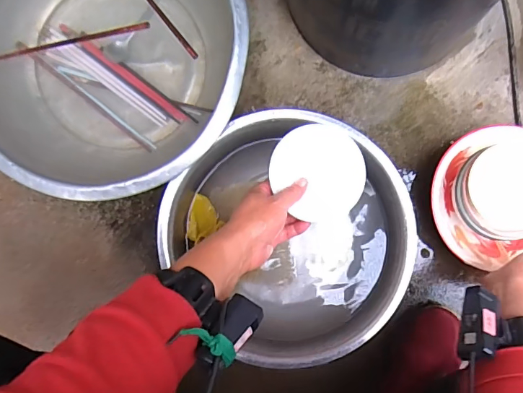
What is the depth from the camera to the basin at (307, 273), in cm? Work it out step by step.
Opposite edges: (157, 239), (418, 239)
True size across the line of sight ≈ 37.9 cm
Apparent size = 418 − 157 = 261 px
Focal length ≈ 430 px
Depth = focal length × true size / apparent size = 430 × 37.9 / 261 = 62.4 cm
